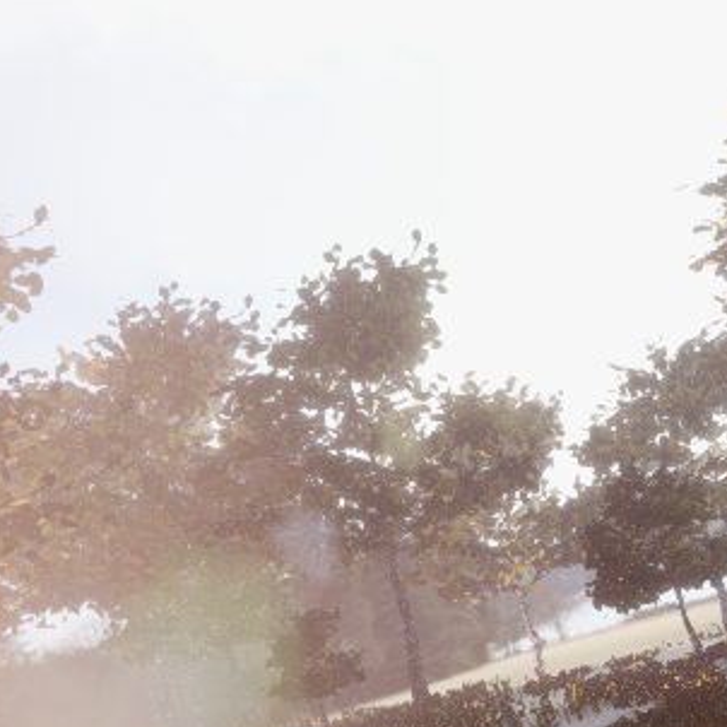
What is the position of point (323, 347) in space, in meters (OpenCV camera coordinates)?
(-2.23, -0.51, 43.26)

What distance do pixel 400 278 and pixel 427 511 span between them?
1465cm

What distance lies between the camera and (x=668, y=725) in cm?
2176

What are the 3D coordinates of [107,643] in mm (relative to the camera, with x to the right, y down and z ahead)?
(-20152, 22186, 57484)

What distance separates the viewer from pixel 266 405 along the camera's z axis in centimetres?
4752

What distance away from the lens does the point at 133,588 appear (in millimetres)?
53575

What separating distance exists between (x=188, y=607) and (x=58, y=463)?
2294 cm

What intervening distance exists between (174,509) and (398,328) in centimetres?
2161

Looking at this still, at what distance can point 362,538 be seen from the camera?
136 ft

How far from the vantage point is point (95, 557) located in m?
59.4

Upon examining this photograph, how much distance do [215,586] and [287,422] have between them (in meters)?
18.7

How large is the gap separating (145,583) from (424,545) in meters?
23.1

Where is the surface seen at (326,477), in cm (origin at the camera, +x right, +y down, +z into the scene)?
(-183, 574, 3671)

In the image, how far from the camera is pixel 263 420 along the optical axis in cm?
4675

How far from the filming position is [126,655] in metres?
59.8

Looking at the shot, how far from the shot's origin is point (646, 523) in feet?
105

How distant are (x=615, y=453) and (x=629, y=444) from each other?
163cm

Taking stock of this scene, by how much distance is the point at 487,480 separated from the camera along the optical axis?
138 feet
